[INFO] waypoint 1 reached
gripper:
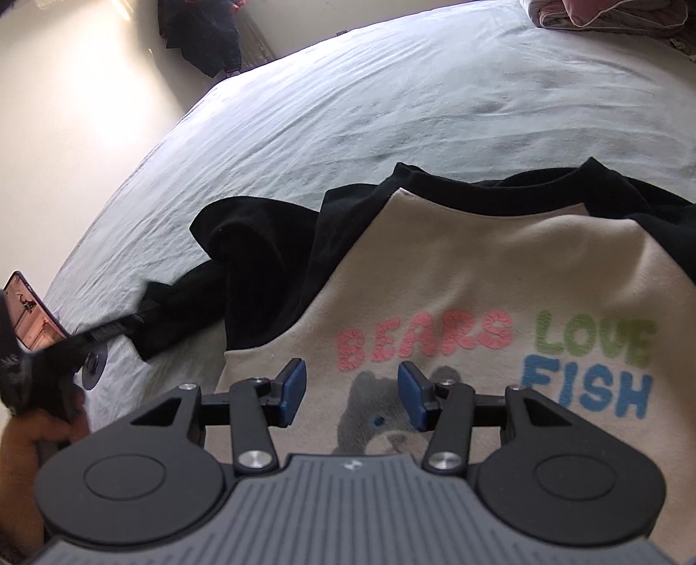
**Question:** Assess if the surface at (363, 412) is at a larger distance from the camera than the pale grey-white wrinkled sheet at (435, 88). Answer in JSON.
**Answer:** {"estimate": false}

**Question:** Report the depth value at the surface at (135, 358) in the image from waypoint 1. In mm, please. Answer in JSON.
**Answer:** {"estimate_mm": 307}

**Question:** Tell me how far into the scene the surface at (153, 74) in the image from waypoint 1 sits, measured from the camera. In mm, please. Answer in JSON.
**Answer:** {"estimate_mm": 1580}

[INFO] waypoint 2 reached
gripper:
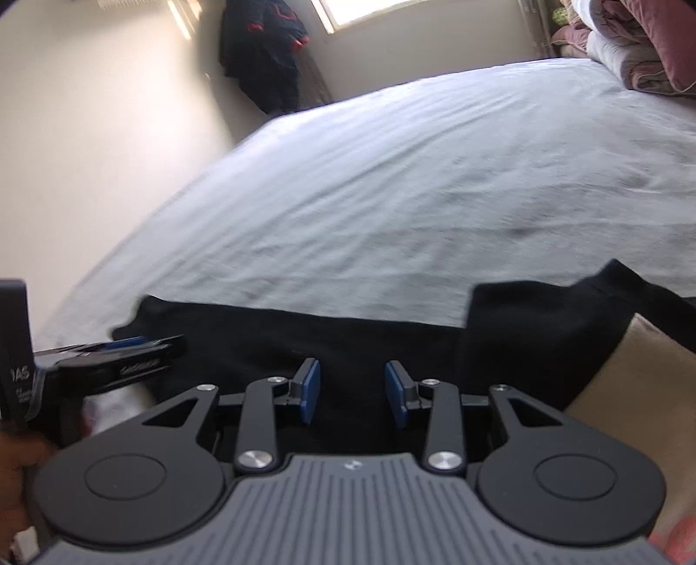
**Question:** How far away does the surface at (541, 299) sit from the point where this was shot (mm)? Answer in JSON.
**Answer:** {"estimate_mm": 128}

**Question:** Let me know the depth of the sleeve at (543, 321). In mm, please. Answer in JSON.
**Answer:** {"estimate_mm": 116}

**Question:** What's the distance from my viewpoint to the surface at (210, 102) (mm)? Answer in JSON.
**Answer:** {"estimate_mm": 1837}

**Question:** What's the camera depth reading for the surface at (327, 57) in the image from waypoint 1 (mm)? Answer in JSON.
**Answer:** {"estimate_mm": 800}

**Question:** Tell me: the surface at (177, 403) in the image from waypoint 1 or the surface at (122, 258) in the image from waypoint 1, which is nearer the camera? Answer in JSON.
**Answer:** {"estimate": "surface at (177, 403) in the image from waypoint 1"}

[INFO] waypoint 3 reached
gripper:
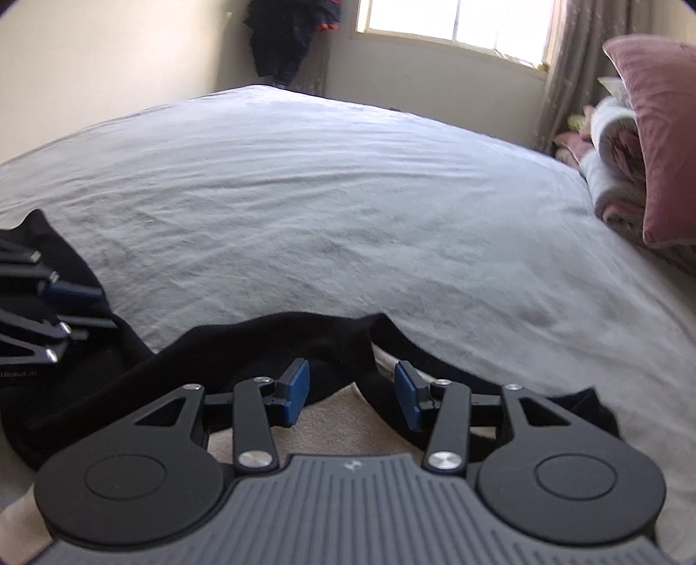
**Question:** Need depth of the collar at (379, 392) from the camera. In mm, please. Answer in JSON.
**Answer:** {"estimate_mm": 154}

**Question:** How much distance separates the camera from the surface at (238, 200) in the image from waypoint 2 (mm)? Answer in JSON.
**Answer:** {"estimate_mm": 593}

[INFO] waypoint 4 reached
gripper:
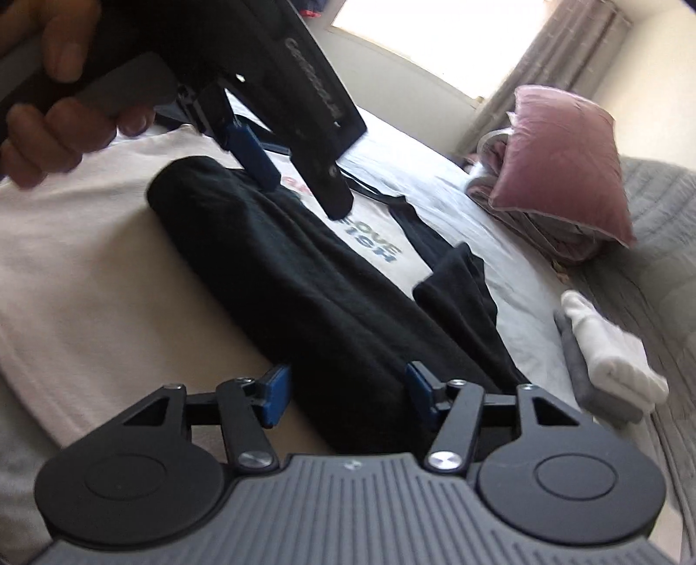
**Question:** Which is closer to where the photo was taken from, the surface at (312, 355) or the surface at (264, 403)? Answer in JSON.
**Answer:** {"estimate": "surface at (264, 403)"}

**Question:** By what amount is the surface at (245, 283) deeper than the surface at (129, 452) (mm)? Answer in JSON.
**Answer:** {"estimate_mm": 109}

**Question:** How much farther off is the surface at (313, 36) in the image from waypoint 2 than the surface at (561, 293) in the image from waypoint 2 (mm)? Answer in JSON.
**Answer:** {"estimate_mm": 1773}

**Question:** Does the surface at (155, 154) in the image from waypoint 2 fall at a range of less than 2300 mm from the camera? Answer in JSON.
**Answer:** {"estimate": true}

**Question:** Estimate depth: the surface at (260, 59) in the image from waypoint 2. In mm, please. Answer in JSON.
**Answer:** {"estimate_mm": 1743}

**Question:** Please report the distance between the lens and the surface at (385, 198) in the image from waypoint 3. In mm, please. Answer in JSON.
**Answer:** {"estimate_mm": 390}

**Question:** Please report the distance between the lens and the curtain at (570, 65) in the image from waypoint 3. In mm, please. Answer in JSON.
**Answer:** {"estimate_mm": 1242}

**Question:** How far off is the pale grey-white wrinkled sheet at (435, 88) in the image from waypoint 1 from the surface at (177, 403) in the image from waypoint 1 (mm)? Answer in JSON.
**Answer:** {"estimate_mm": 486}

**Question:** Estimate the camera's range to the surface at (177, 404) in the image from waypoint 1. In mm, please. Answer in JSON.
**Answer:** {"estimate_mm": 75}

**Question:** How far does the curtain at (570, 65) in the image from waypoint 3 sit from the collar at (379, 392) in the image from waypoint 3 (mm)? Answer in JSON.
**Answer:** {"estimate_mm": 2189}

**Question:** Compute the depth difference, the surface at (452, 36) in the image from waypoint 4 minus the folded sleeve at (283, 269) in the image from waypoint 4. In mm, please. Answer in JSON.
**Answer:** {"estimate_mm": 1752}

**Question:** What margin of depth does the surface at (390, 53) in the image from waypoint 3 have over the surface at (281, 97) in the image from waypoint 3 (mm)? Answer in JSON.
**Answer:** {"estimate_mm": 673}

